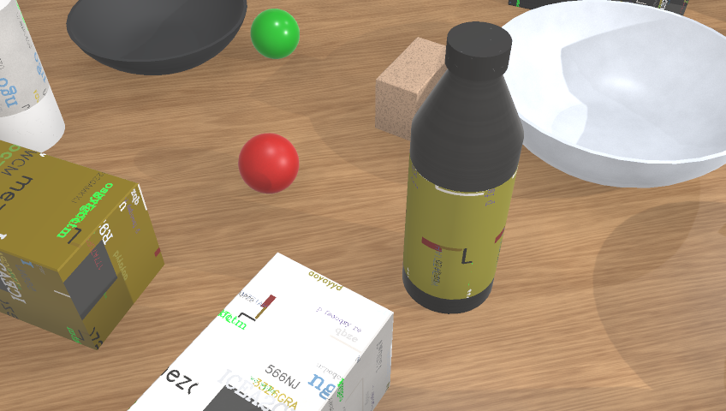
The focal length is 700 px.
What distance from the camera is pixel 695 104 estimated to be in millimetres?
542

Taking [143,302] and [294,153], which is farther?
[294,153]

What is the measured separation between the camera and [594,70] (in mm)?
581

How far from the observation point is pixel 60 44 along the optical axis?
63.9 centimetres

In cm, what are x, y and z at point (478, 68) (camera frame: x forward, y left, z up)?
(31.9, -5.2, 6.2)

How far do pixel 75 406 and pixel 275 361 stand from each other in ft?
0.46

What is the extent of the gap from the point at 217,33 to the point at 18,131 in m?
0.20

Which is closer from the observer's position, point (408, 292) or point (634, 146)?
point (408, 292)

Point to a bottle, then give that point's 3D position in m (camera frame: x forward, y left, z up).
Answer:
[461,173], at (0.347, -0.049, 0.016)

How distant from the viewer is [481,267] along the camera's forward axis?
0.41 meters

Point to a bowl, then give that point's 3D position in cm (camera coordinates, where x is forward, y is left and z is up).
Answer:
(619, 92), at (57.5, -21.0, 9.3)

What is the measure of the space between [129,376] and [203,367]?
0.10 metres

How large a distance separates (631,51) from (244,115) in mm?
320

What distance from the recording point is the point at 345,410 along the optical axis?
0.34m

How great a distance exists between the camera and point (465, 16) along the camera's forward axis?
671 millimetres

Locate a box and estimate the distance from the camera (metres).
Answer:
(407, 86), 0.514 metres

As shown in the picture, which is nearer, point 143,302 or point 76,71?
point 143,302

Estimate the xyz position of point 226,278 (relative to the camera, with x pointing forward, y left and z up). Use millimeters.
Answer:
(451, 88, -47)

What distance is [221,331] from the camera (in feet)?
1.11

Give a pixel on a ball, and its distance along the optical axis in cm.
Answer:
[268,163], 47.4 cm

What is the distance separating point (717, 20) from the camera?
0.67 metres
